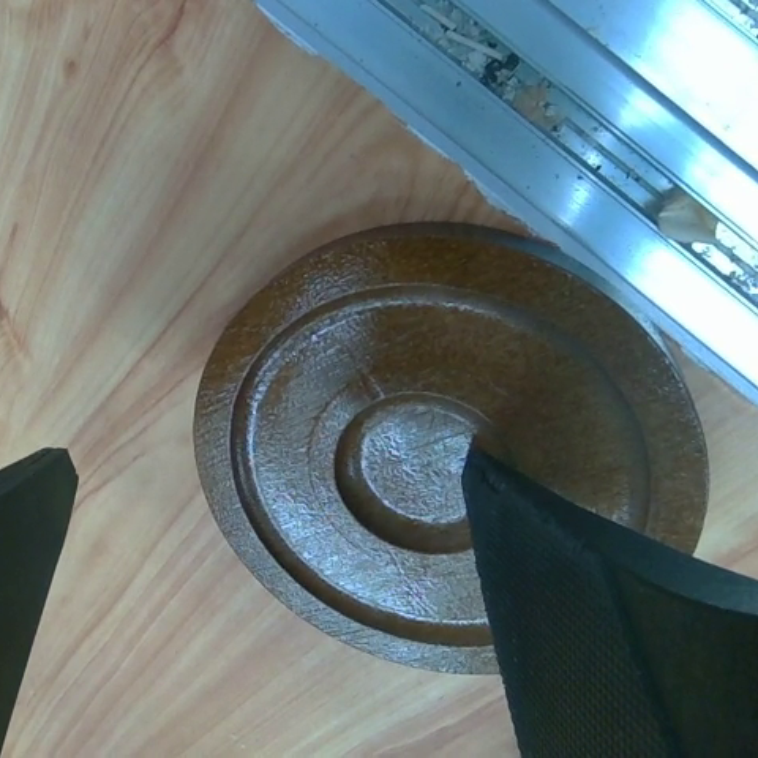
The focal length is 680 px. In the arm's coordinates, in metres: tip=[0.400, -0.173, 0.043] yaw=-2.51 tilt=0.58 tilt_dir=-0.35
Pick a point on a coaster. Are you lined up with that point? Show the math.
Coaster: pixel (367, 427)
Where the gripper would land: (275, 446)
Gap right in the picture ≈ 0.020 m
Gap up in the picture ≈ 0.007 m
Picture right, in the arm's axes = (cos(yaw), sin(yaw)) = (cos(-2.51), sin(-2.51)) = (-0.807, -0.590)
Picture up, in the arm's axes = (-sin(yaw), cos(yaw)) = (0.590, -0.807)
Move = gap right · picture right + gap up · picture up = 0.020 · (-0.807, -0.590) + 0.007 · (0.590, -0.807) = (-0.012, -0.017) m
New position = tip + move = (0.400, -0.173) + (-0.012, -0.017) = (0.388, -0.190) m
Length of the move = √((-0.012)² + (-0.017)²) = 0.021 m
Lined up (within 0.02 m)? 0.021 ≥ 0.02, so no
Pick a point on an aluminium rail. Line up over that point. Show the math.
Aluminium rail: pixel (730, 190)
Where the gripper would land: (275, 446)
Gap right in the picture ≈ 0.083 m
Gap up in the picture ≈ 0.059 m
Picture right, in the arm's axes = (cos(yaw), sin(yaw)) = (cos(-2.51), sin(-2.51)) = (-0.807, -0.590)
Picture up, in the arm's axes = (-sin(yaw), cos(yaw)) = (0.590, -0.807)
Move = gap right · picture right + gap up · picture up = 0.083 · (-0.807, -0.590) + 0.059 · (0.590, -0.807) = (-0.032, -0.097) m
New position = tip + move = (0.400, -0.173) + (-0.032, -0.097) = (0.368, -0.270) m
Length of the move = √((-0.032)² + (-0.097)²) = 0.102 m
Lined up to begin with (within 0.02 m)? 0.102 ≥ 0.02, so no
